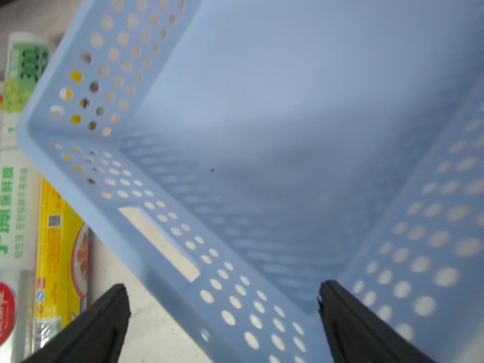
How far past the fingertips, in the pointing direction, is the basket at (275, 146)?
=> 102 millimetres along the approach axis.
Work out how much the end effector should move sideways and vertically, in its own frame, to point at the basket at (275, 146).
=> In the gripper's frame, pointing the fingers straight at the basket at (275, 146) calls for a shift of 43 millimetres to the right and 33 millimetres up.
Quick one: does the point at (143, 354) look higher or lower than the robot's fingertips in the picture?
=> In the picture, the point at (143, 354) appears lower than the robot's fingertips.
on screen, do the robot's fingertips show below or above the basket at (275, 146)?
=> The robot's fingertips appear below the basket at (275, 146) in the frame.
